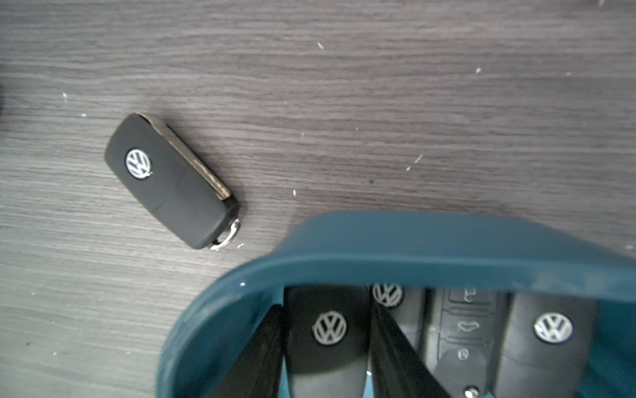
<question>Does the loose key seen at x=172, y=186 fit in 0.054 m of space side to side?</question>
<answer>yep</answer>
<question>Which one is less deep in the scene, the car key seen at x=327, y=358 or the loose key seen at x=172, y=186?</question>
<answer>the car key</answer>
